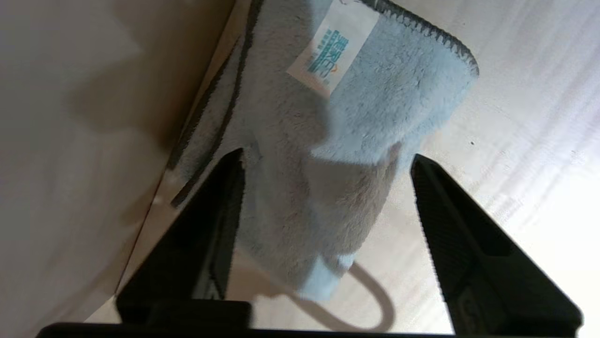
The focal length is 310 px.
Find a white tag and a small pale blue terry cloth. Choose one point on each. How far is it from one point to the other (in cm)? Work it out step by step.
White tag: pixel (319, 67), depth ≈ 13.1 cm
Small pale blue terry cloth: pixel (330, 147), depth ≈ 13.9 cm
Offset in the image plane ≈ 3.4 cm
Depth offset = 13.9 - 13.1 = 0.8 cm
Distance = sqrt(offset in the image plane^2 + depth offset^2) = sqrt(3.4^2 + 0.8^2) = 3.5 cm
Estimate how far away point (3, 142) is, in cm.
8.6
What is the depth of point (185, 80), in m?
0.166
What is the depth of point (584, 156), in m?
0.164
